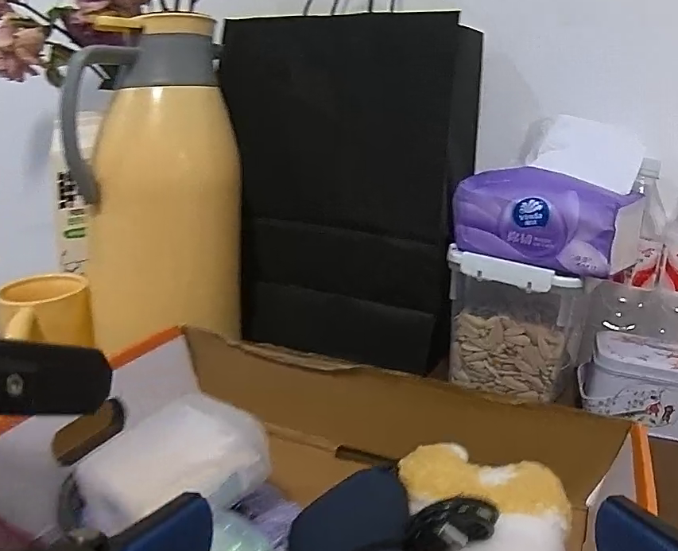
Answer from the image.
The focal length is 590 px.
1. Which one is more distant from the lens: the spot at (664,378) or the spot at (536,494)?
The spot at (664,378).
2. What's the z-distance of the spot at (67,461) from the camera, in centimetres?
32cm.
3. What depth would a depth sensor at the camera report for the spot at (226,327), in centimetres?
51cm.
4. Find the depth of the spot at (66,55). In centimetres, please.
57cm.
5. What's the z-distance of the spot at (524,238) from the camera, in centimetres?
44cm.
6. how far away is the spot at (122,126) from the camera in this shot
In centimetres, please.
44cm.
7. Find the distance between the spot at (664,378) and the spot at (524,238). In centimetres, please.
16cm.
